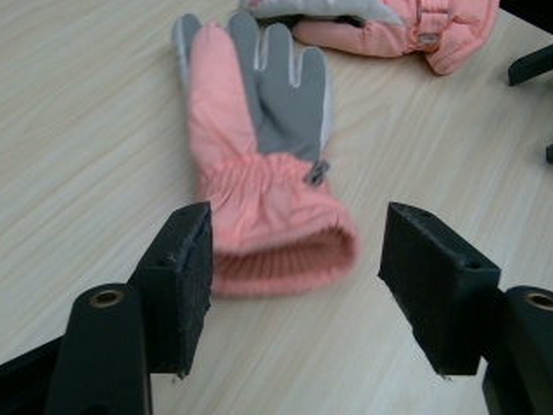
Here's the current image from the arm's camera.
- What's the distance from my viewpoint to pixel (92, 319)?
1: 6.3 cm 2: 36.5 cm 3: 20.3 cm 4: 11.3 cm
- 1
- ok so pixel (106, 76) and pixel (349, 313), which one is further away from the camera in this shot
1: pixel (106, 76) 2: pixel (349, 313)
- 1
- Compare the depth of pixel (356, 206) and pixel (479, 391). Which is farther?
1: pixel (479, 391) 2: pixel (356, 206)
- 2
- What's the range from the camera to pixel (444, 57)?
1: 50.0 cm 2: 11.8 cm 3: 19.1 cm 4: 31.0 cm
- 4
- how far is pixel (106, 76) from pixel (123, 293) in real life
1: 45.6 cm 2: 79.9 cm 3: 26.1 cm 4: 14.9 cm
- 3
